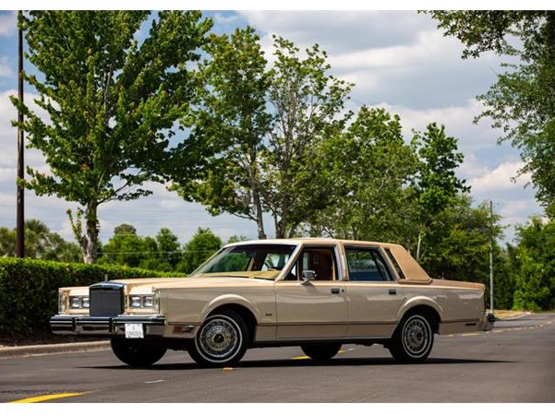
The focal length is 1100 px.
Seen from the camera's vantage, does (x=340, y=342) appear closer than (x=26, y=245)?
Yes

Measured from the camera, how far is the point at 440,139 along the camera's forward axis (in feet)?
257

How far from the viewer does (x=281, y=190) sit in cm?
4478

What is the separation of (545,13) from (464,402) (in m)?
12.0

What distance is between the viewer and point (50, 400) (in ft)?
33.3

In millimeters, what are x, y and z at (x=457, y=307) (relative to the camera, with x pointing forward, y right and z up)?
(15758, 2576, -1427)

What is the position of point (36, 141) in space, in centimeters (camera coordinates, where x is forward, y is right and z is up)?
(3218, -706, 195)

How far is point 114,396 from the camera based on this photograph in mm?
10541

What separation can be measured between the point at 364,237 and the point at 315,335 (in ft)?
121

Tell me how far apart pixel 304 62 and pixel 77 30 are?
52.0 feet

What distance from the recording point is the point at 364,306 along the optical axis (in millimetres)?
14750

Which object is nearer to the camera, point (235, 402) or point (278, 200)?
point (235, 402)

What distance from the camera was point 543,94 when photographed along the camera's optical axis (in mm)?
27095

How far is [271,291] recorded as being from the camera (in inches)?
551

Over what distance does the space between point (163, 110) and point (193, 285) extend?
65.2 feet

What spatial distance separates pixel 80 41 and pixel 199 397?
22.6 m

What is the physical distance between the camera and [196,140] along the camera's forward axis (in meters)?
35.1

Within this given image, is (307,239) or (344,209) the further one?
(344,209)

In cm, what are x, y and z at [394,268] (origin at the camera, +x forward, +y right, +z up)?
(1544, 164, -85)

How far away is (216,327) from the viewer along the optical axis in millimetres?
13553

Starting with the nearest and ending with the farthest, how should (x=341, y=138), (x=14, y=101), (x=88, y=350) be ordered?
1. (x=88, y=350)
2. (x=14, y=101)
3. (x=341, y=138)

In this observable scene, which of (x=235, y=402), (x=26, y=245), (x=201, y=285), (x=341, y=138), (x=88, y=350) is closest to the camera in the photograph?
(x=235, y=402)

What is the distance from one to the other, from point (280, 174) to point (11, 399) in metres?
34.8
